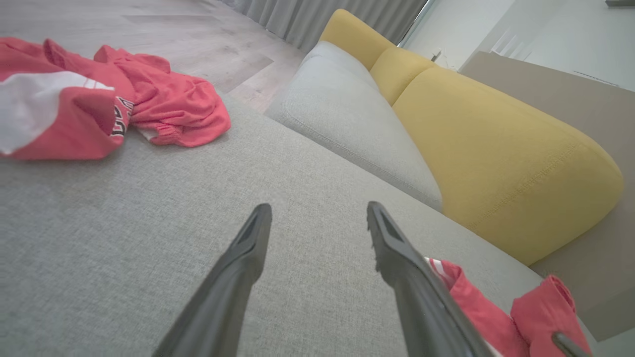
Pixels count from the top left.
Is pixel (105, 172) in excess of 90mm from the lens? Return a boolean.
true

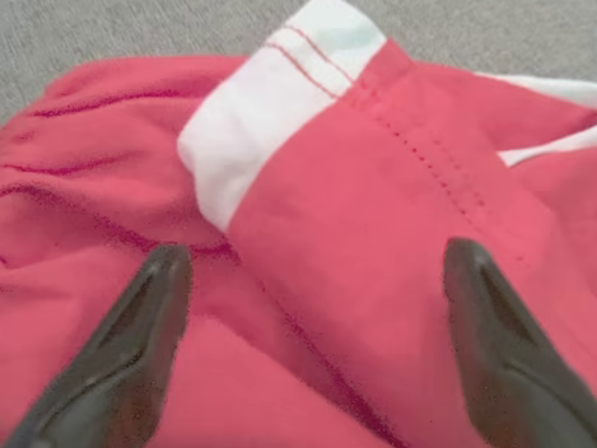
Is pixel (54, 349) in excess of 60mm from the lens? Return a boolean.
true

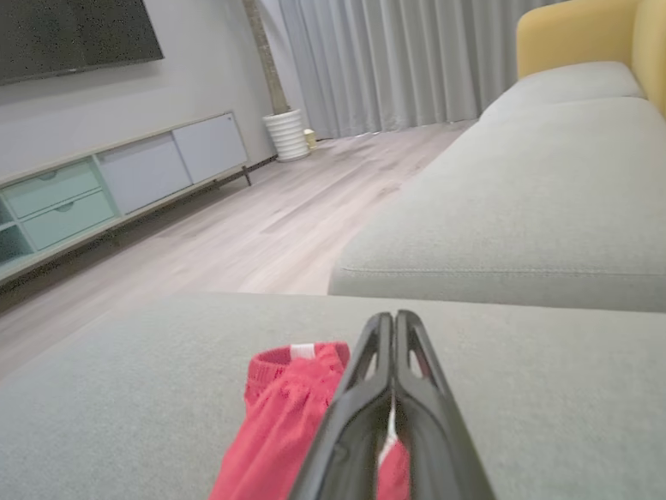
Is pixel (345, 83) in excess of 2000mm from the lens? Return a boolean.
true

